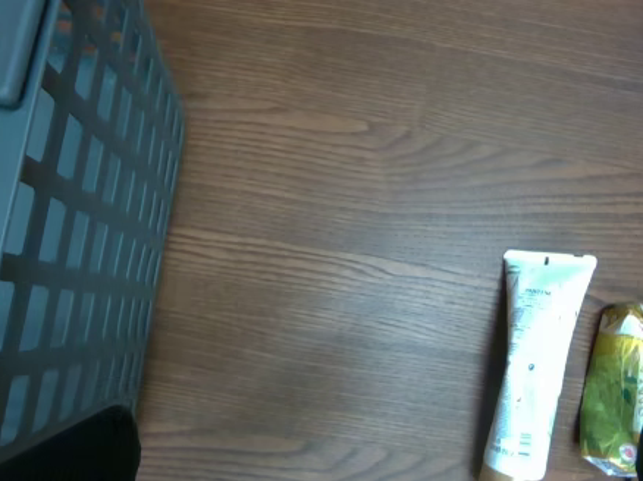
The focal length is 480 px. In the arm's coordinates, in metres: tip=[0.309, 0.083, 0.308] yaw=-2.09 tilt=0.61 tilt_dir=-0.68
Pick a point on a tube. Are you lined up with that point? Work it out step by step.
Tube: at (546, 276)
Going straight down, the gripper lands at: (338, 357)
Error right in the picture: about 0.171 m
Error up in the picture: about 0.070 m
Picture right, in the arm's axes = (cos(yaw), sin(yaw)) = (cos(-2.09), sin(-2.09)) = (-0.496, -0.868)
Picture up, in the arm's axes = (-sin(yaw), cos(yaw)) = (0.868, -0.496)
Move = error right * picture right + error up * picture up = 0.171 * (-0.496, -0.868) + 0.070 * (0.868, -0.496) = (-0.024, -0.183) m
Target = tip + move = (0.309, 0.083) + (-0.024, -0.183) = (0.285, -0.100) m
Distance to move = sqrt((-0.024)^2 + (-0.183)^2) = 0.185 m
Lined up (within 0.02 m)? 0.185 >= 0.02, so no
